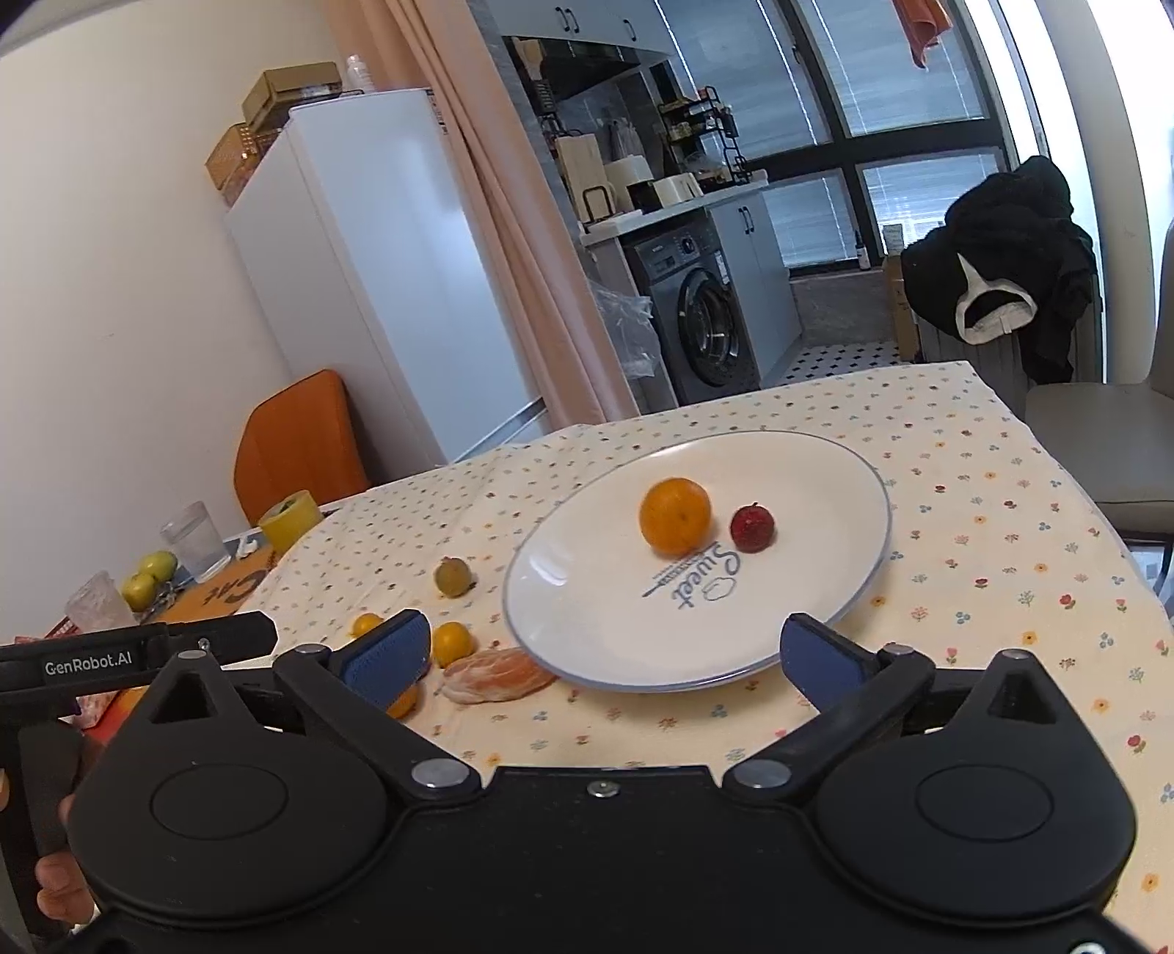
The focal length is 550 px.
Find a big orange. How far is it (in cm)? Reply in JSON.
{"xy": [674, 511], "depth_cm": 30.9}
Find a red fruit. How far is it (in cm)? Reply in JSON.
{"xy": [752, 528], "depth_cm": 28.7}
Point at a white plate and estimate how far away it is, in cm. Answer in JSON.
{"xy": [596, 607], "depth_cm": 29.8}
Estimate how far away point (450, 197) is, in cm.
108.8
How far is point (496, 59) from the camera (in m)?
1.076
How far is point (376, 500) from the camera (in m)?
0.614
